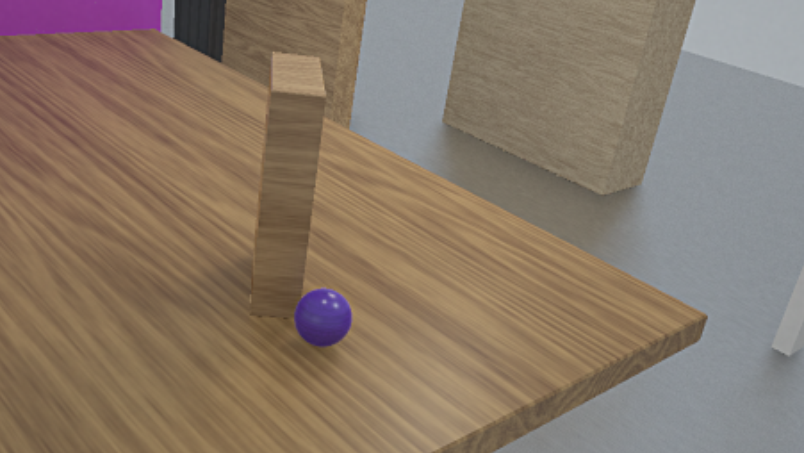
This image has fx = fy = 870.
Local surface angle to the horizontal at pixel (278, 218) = 90°
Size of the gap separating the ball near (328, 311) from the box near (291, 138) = 1.2 cm
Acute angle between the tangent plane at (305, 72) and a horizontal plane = 0°
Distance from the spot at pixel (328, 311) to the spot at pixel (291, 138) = 12.6 cm
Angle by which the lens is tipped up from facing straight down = 65°
